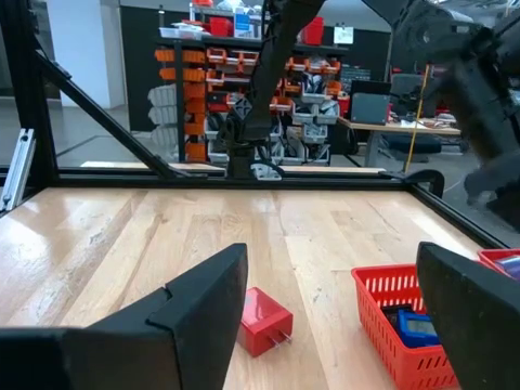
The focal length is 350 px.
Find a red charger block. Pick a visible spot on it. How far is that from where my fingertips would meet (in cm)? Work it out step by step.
Where the fingertips would meet: pixel (331, 255), depth ≈ 10.9 cm
Red charger block: pixel (265, 329), depth ≈ 30.6 cm
Ahead = object depth − fingertip depth = 30.6 − 10.9 = 19.7 cm
Right of the fingertips ≈ -3.8 cm
Down from the fingertips ≈ 9.9 cm
Distance = √(ahead² + right² + down²) = √(19.7² + (-3.8)² + 9.9²) = 22.4 cm
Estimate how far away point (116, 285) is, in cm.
39.0
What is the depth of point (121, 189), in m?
0.67
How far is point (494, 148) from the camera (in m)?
0.33
